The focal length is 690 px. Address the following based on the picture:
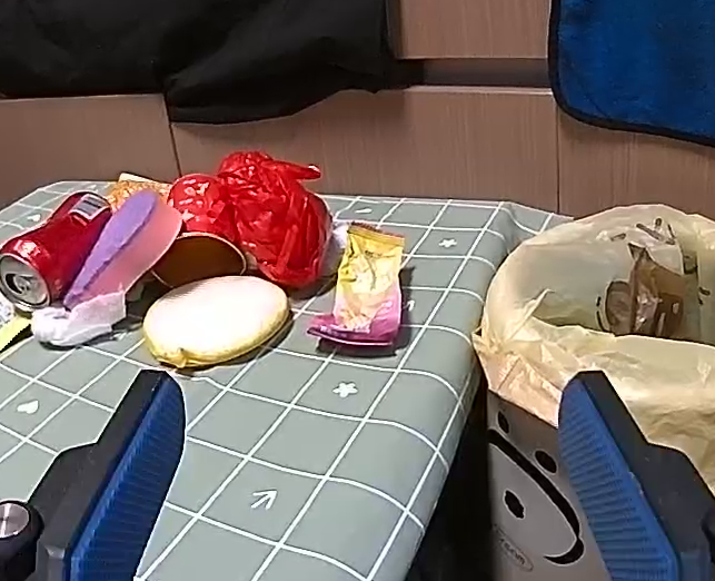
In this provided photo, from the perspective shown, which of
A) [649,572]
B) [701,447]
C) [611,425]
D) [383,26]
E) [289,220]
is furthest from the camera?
[383,26]

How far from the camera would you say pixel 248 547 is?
0.314 meters

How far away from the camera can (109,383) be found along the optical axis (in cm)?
44.0

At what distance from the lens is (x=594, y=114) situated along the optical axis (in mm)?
539

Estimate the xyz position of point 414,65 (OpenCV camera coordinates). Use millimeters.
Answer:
(52, -206, 604)

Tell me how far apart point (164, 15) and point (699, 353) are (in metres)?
0.596

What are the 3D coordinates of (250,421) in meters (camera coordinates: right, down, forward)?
(-0.063, 0.078, 0.399)

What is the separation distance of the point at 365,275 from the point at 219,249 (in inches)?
4.55

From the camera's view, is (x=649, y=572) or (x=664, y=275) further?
(x=664, y=275)

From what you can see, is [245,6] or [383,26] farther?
[245,6]

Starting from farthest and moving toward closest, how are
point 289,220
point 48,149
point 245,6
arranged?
point 48,149
point 245,6
point 289,220

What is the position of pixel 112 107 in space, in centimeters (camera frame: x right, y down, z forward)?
(-30.3, -21.9, 78.3)

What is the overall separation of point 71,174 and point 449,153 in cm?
54.4

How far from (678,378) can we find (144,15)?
2.036ft

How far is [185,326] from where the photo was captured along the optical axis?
1.527 feet

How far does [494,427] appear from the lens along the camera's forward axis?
0.458 m

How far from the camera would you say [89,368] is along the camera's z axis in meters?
0.456

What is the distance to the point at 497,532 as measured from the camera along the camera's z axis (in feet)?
1.597

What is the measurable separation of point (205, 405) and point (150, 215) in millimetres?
145

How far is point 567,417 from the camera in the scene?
116mm

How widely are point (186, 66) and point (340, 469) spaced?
0.504m

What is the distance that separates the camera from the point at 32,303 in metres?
0.481

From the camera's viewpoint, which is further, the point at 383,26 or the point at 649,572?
the point at 383,26
